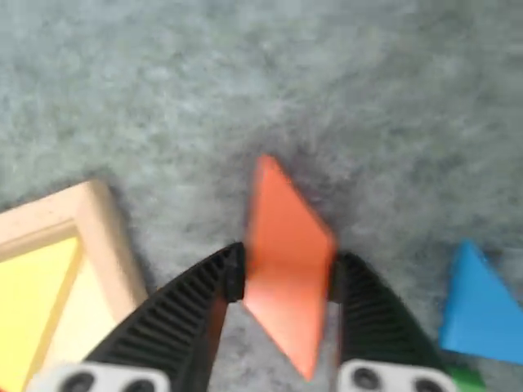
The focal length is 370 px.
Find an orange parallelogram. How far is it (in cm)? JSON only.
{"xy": [284, 287], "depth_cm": 11.8}
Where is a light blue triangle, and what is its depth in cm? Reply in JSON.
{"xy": [478, 315], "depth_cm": 10.9}
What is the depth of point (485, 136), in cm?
10.8
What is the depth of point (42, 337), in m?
0.135
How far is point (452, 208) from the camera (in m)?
0.113
